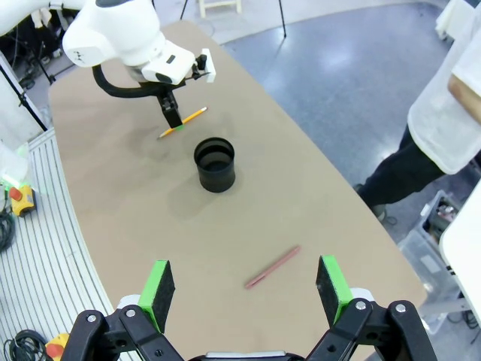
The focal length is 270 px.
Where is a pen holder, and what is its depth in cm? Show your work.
Location: (214, 152)
Endpoints: (213, 137), (215, 192)
Apparent size = sqrt((215 - 213)**2 + (192 - 137)**2) = 55 px
Physical size ~ 11.8 cm
Depth = focal length * physical size / apparent size = 270 * 11.8 / 55 = 57.9 cm
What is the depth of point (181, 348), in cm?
46.6
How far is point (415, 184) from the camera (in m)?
0.915
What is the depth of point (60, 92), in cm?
76.2
